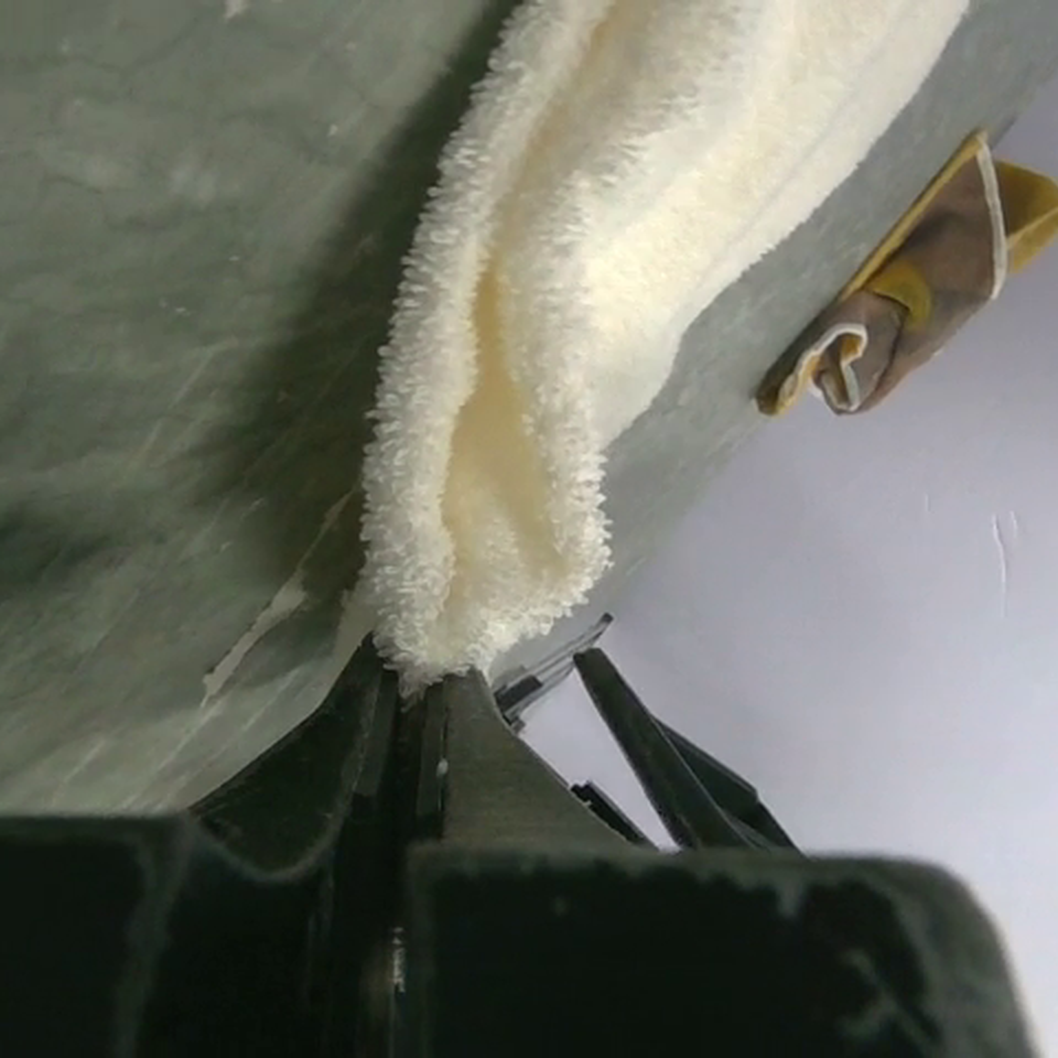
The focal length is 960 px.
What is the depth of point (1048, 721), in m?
0.725
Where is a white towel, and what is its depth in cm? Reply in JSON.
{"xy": [671, 122], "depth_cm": 12.3}
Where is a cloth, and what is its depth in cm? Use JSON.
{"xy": [990, 214], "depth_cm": 55.8}
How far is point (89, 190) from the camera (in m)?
0.091
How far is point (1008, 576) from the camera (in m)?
0.728
